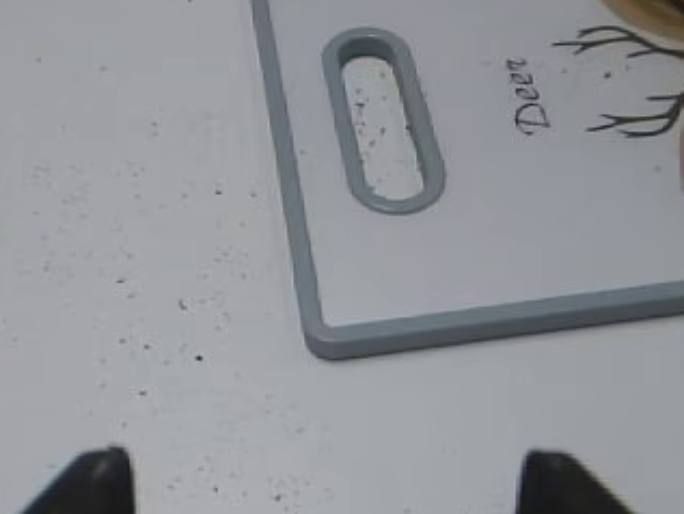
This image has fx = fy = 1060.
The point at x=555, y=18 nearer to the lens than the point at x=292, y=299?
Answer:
No.
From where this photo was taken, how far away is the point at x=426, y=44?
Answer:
48.4 centimeters.
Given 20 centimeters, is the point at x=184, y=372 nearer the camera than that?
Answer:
No.
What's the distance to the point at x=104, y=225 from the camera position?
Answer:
42.9 centimeters.
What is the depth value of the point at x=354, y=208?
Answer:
42.7 centimeters.
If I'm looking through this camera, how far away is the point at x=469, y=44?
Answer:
48.3 centimeters.
